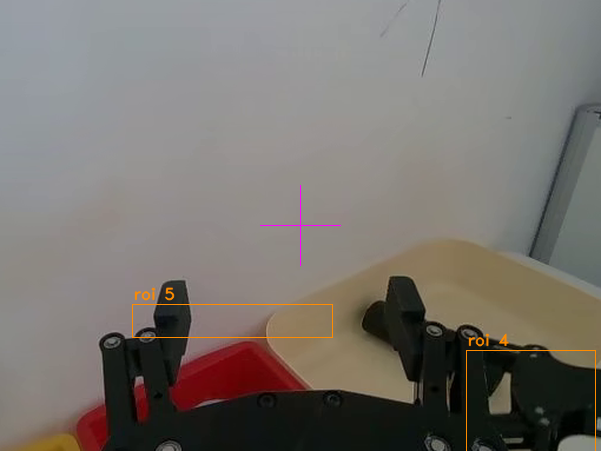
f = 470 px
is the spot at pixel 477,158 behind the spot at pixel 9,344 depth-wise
yes
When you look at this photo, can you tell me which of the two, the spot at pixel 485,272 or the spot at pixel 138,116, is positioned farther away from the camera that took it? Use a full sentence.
For the spot at pixel 485,272 versus the spot at pixel 138,116, the deeper object is the spot at pixel 485,272.
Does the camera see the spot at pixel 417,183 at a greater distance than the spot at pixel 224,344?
yes
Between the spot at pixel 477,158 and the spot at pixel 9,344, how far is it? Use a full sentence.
The Euclidean distance from the spot at pixel 9,344 to the spot at pixel 477,158 measures 0.622 m.
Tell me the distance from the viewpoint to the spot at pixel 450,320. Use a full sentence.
The image puts the spot at pixel 450,320 at a depth of 0.630 m.
